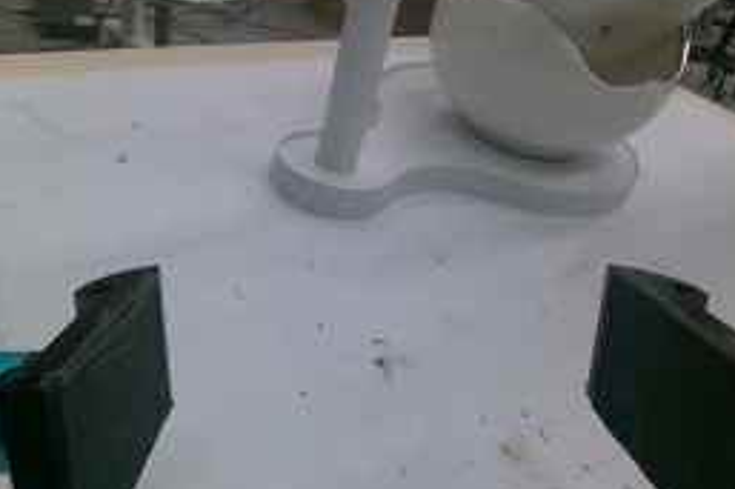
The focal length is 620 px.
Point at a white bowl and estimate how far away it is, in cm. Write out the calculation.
Pixel: (550, 107)
Endpoints: (434, 31), (658, 109)
Span in pixels = sqrt((658 - 434)^2 + (109 - 31)^2) = 237 px
Actual span ≈ 12.2 cm
Distance from the camera = focal length * actual span / span in pixels = 620 * 12.2 / 237 = 31.9 cm
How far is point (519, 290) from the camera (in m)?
0.27
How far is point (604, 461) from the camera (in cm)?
20.6
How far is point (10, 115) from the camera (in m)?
0.29
